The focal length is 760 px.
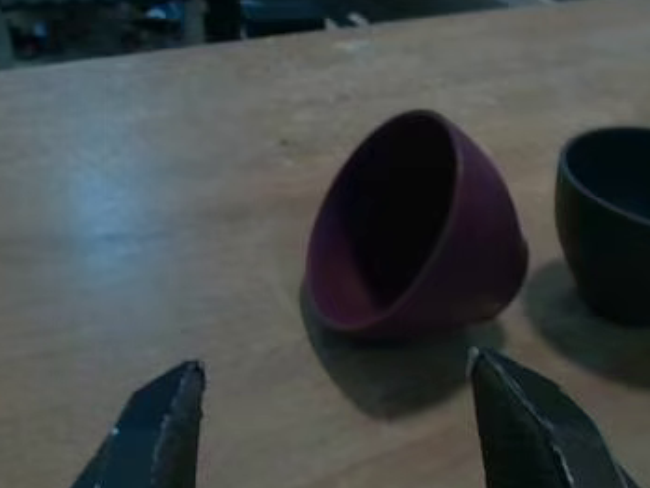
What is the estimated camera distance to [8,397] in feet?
0.884

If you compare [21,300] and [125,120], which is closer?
[21,300]

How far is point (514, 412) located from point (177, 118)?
407 millimetres

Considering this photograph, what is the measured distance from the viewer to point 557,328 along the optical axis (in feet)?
1.063

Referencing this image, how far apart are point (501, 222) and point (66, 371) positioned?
17.1 cm

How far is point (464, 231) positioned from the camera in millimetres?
263

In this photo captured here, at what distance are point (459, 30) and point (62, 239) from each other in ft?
1.305

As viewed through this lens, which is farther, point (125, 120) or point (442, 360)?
point (125, 120)

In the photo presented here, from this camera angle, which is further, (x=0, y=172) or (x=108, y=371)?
(x=0, y=172)

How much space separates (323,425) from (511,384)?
0.600 feet

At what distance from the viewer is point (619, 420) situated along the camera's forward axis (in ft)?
0.932

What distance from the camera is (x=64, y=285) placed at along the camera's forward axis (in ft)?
1.070

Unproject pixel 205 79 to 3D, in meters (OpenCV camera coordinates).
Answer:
(-0.082, -0.112, 0.523)

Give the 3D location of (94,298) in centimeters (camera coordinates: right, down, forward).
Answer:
(-9.9, 2.3, 32.0)

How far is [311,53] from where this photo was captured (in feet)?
1.894

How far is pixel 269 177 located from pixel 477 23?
0.318m

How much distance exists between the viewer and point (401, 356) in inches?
11.94

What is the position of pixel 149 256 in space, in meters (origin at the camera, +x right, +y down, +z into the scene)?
(-0.081, 0.006, 0.349)

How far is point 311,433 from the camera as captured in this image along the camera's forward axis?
10.46 inches

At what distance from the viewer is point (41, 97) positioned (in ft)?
1.571

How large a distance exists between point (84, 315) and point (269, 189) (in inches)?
5.17
